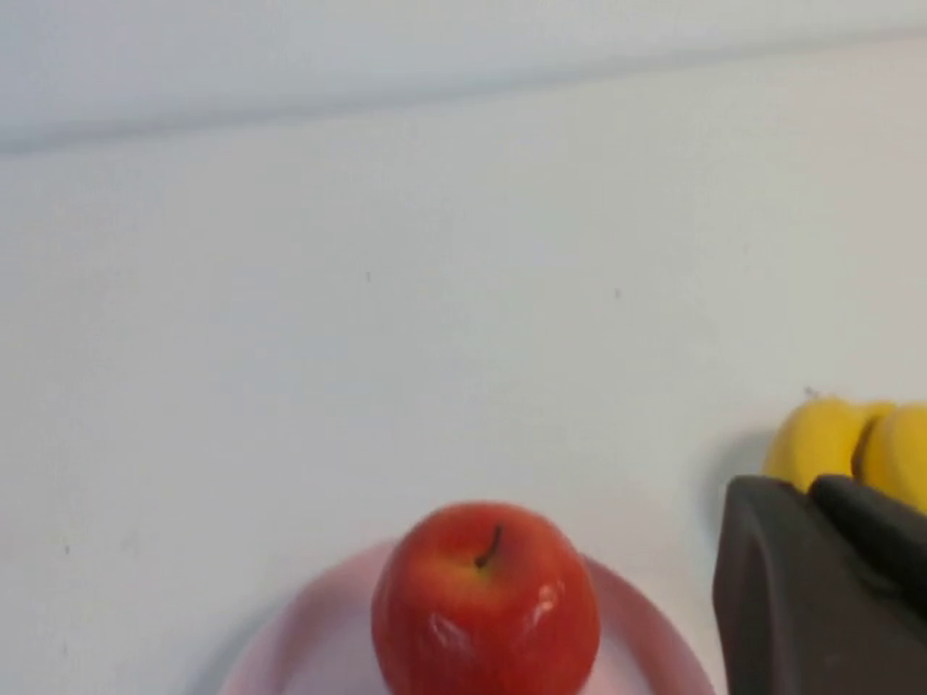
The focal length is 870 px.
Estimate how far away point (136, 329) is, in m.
0.531
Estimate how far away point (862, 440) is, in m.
0.396
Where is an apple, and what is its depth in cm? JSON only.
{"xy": [484, 608], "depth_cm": 28.6}
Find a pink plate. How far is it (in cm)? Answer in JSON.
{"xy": [313, 650], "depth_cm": 36.0}
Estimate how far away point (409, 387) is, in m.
0.482
